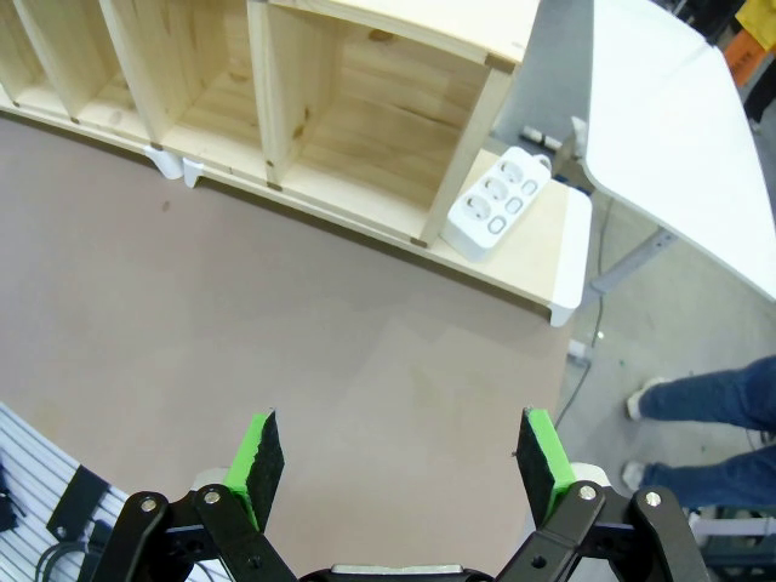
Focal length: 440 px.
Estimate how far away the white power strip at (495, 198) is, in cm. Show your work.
Physical span ≈ 7.0 cm
Opposite edges: (476, 182), (518, 218)
Apparent span = √((518 - 476)² + (218 - 182)²) = 55 px
Depth = focal length · physical span / apparent span = 440 · 7.0 / 55 = 56.0 cm
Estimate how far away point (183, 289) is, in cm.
51.6
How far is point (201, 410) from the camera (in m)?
0.467
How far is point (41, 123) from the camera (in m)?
0.575
